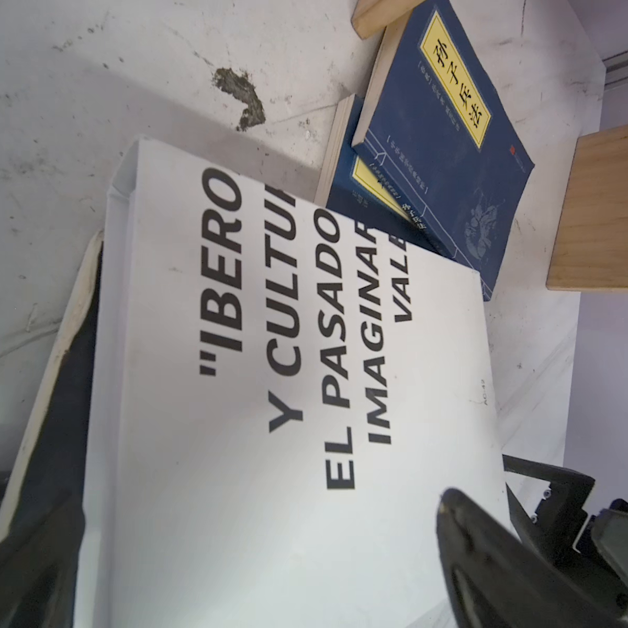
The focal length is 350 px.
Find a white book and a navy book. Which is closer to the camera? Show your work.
White book: at (295, 402), depth ~ 12.4 cm
Navy book: at (435, 136), depth ~ 23.9 cm
Comparison: 12.4 < 23.9
Answer: white book
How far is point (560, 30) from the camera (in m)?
0.41
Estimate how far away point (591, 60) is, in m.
0.47
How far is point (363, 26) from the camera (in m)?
0.22
